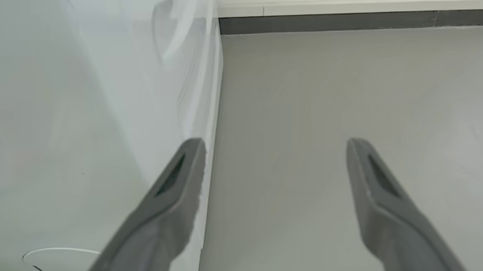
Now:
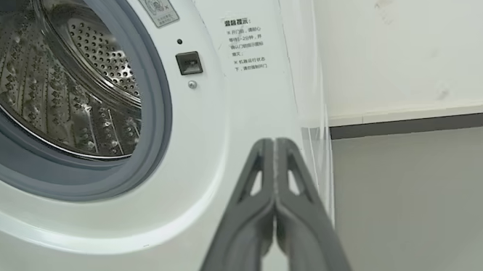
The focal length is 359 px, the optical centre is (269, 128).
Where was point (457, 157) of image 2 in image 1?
[365, 63]
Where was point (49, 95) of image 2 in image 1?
out of view
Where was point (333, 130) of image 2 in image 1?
[223, 21]
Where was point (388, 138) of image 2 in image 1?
[291, 35]
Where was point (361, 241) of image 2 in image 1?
[244, 160]
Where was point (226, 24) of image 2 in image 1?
out of view
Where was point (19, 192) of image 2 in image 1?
out of view
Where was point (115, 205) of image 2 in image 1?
out of view
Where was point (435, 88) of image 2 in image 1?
out of view
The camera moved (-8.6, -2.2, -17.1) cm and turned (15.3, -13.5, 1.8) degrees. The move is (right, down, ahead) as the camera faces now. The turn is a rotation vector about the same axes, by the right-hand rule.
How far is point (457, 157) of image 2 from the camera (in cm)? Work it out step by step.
In image 1: (365, 63)
Lens distortion: small
Without the rotation = (365, 63) rotated by (-15.3, 13.5, -1.8) degrees = (461, 154)
Parallax in x = 461 − 457 = 4 px, too small to triangulate
Depth by eye ≈ 87.2 cm
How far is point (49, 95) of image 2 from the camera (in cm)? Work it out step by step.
In image 1: out of view, so can't triangulate
Depth by eye ≈ 73.2 cm
